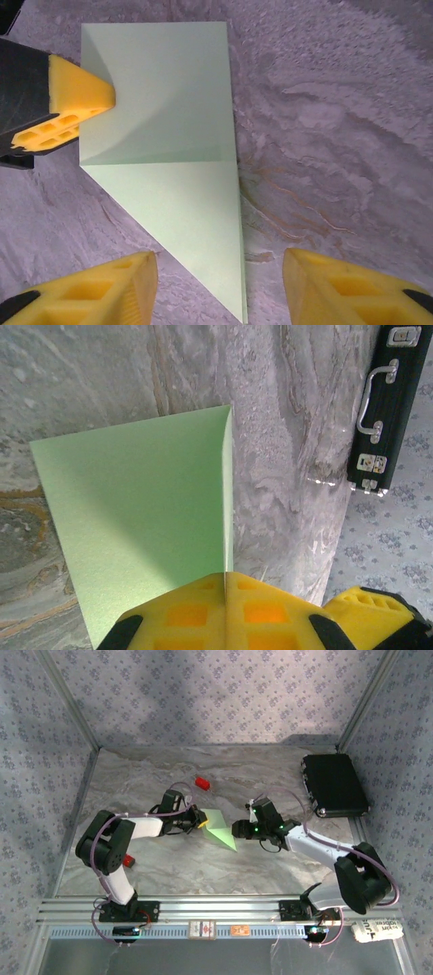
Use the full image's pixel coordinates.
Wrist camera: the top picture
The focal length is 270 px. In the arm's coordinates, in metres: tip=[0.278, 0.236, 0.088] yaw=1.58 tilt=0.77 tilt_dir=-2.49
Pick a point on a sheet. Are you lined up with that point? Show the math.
Sheet: at (162, 136)
Where the gripper would land, going straight down: (281, 237)
Gap right in the picture ≈ -0.064 m
Gap up in the picture ≈ 0.064 m
Picture right, in the arm's axes = (cos(yaw), sin(yaw)) = (cos(1.58), sin(1.58)) = (-0.009, 1.000)
Picture up, in the arm's axes = (-sin(yaw), cos(yaw)) = (-1.000, -0.009)
Move = gap right × picture right + gap up × picture up = -0.064 × (-0.009, 1.000) + 0.064 × (-1.000, -0.009) = (-0.063, -0.065) m
Target = tip + move = (0.278, 0.236) + (-0.063, -0.065) = (0.215, 0.171) m
Distance to move = √((-0.063)² + (-0.065)²) = 0.091 m
Lined up (within 0.02 m)? 0.091 ≥ 0.02, so no
